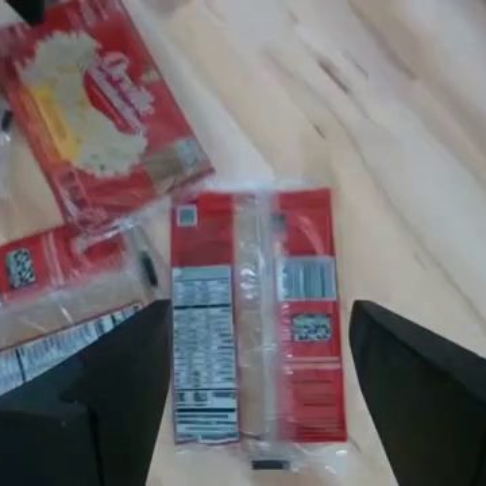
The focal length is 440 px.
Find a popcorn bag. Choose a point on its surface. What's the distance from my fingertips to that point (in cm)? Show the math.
Where the fingertips would meet: at (265, 319), depth: about 10.9 cm
Popcorn bag: at (119, 154), depth: about 30.0 cm
Ahead = object depth - fingertip depth = 30.0 - 10.9 = 19.1 cm
Right of the fingertips: about -8.2 cm
Down from the fingertips: about -8.1 cm
Total distance = sqrt(ahead^2 + right^2 + down^2) = sqrt(19.1^2 + (-8.2)^2 + (-8.1)^2) = 22.3 cm
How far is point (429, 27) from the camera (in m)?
0.33
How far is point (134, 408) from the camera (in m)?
0.07
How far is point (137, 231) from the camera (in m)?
0.29
